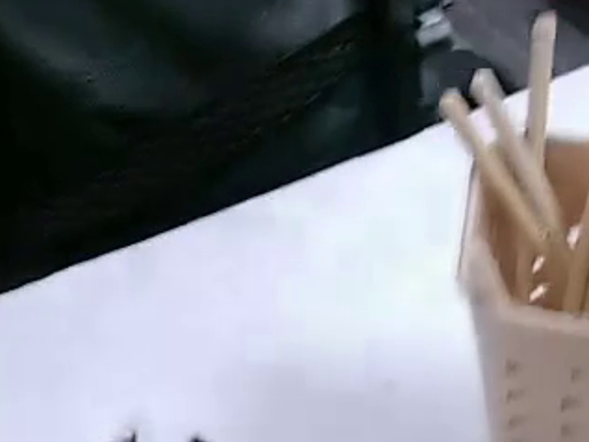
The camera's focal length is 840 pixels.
Where along the depth axis is the surface at x=573, y=387, counting from the camera? 0.244 m
Please identify which of the surface at x=388, y=163 and the surface at x=523, y=372 is nearest the camera. The surface at x=523, y=372
Compare the surface at x=165, y=243 with the surface at x=158, y=420: which one is closer to the camera? The surface at x=158, y=420
